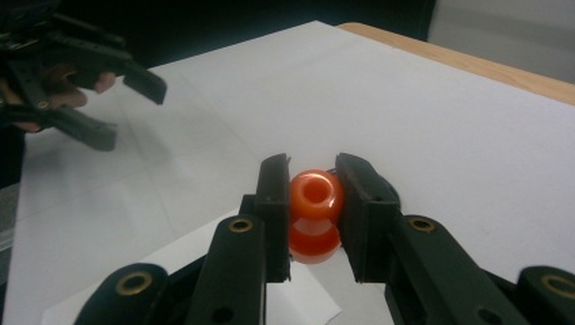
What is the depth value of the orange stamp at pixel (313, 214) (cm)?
Looks like 9.1 cm.
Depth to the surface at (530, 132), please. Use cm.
The surface at (530, 132) sits about 27.7 cm away.
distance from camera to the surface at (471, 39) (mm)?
The surface at (471, 39) sits about 1442 mm away.
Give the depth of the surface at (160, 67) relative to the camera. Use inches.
Maybe 18.1 in.
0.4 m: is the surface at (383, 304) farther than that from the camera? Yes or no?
no
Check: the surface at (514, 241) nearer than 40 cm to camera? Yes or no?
yes
